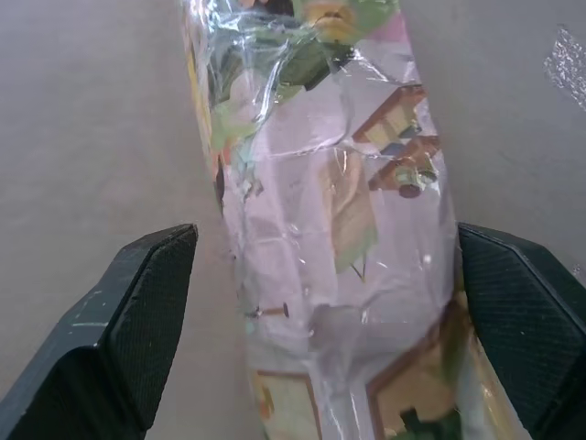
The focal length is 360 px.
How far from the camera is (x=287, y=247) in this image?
0.08 metres

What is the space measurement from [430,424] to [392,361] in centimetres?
1.8

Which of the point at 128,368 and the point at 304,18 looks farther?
the point at 304,18

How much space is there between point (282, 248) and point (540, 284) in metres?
0.05

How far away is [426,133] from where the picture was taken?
0.09m

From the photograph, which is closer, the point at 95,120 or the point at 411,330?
the point at 411,330

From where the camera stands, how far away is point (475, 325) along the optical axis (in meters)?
0.09

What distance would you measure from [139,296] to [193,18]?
7.7 cm

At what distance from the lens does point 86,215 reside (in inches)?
4.54

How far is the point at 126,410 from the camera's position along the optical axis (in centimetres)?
6.3

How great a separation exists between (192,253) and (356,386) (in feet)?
0.18

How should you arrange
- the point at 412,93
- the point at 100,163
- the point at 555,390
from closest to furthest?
1. the point at 555,390
2. the point at 412,93
3. the point at 100,163

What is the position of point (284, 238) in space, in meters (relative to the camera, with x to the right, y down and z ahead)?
(-0.002, 0.004, 0.077)

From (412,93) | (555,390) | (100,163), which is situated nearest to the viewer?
(555,390)

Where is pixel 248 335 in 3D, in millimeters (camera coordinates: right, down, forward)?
(-11, 27, 86)

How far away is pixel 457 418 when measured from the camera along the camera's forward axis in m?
0.08

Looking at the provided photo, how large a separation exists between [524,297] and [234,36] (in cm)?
8.6

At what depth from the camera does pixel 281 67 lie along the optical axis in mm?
84

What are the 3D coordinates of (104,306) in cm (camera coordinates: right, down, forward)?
(-3.2, 1.5, 6.1)

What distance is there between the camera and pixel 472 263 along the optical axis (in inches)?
3.37

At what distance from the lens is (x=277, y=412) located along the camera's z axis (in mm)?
84

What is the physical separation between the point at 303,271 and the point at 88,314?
40 millimetres
